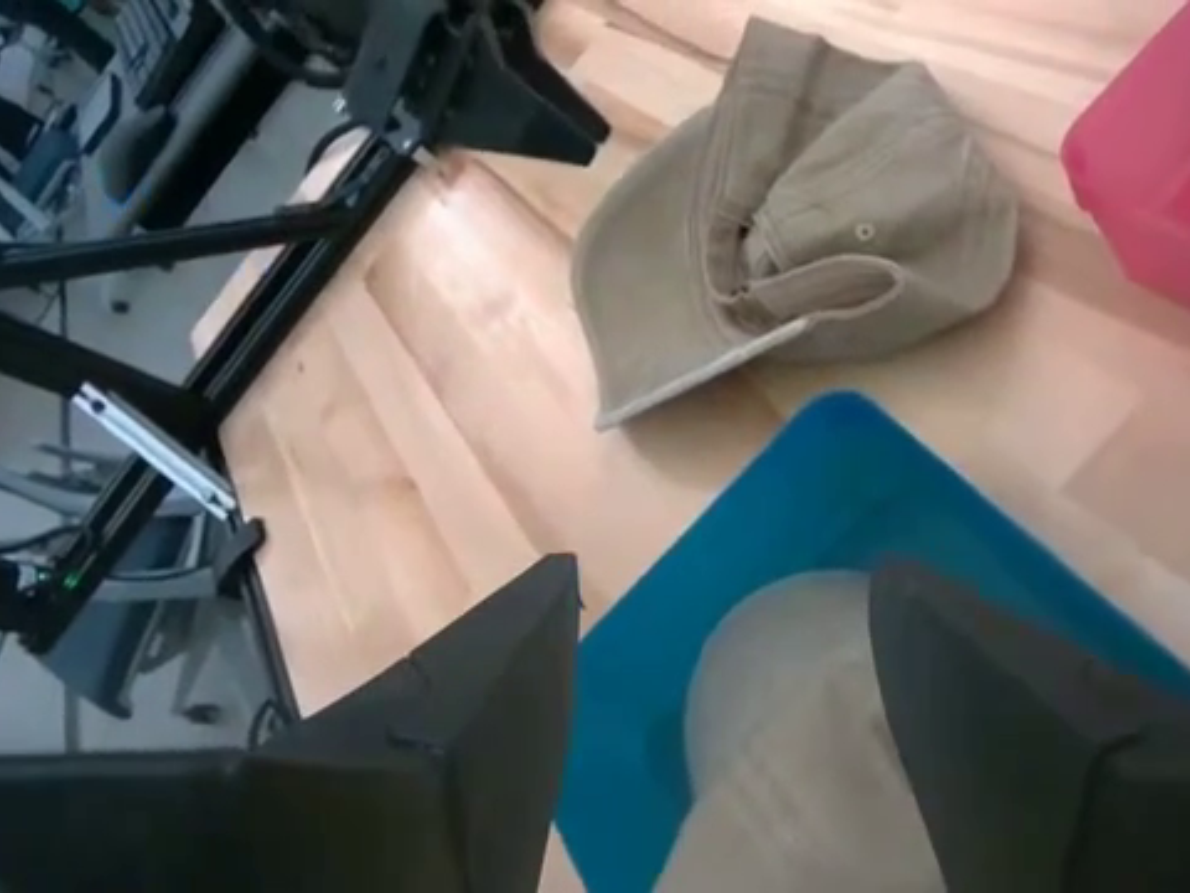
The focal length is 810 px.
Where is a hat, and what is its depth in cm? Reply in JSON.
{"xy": [797, 236], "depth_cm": 36.7}
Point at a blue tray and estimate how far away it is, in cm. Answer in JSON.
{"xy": [846, 497], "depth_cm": 31.6}
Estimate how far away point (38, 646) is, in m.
0.753
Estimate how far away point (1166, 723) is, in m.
0.062
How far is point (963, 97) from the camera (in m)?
0.383
